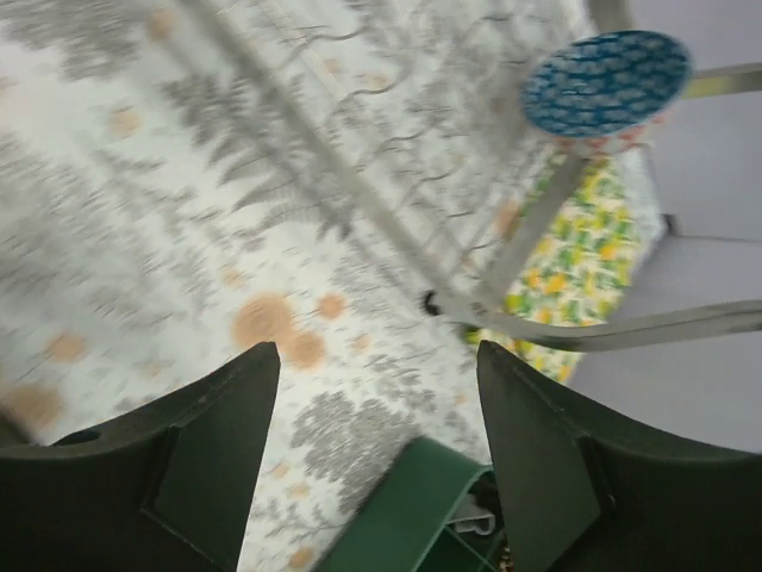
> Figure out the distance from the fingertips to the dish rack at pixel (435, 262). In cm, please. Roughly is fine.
About 27cm from the dish rack.
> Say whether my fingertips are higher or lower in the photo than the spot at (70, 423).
In the photo, the fingertips appear higher than the spot at (70, 423).
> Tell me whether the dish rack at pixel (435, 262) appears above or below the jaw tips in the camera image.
The dish rack at pixel (435, 262) appears above the jaw tips in the camera image.
